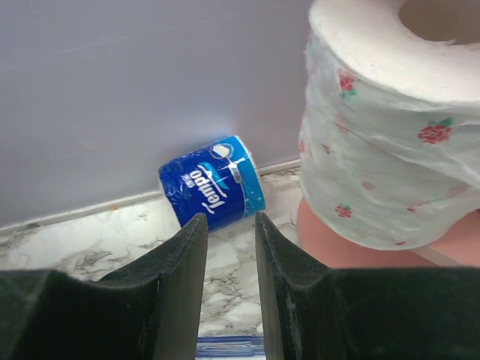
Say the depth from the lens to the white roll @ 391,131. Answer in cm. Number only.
10.6
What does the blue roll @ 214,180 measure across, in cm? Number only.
10.6
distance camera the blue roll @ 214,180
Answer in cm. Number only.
34.1
